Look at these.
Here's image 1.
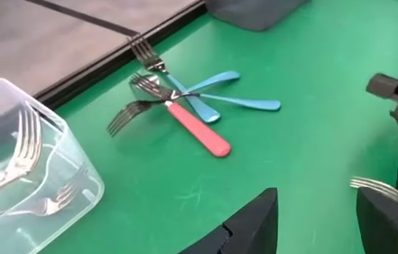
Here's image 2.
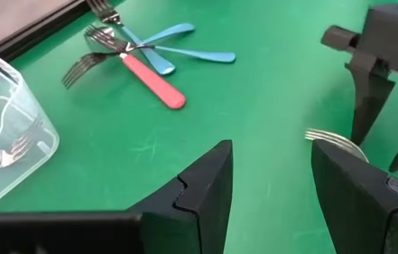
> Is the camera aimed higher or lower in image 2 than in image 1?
lower
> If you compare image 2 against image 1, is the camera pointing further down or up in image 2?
down
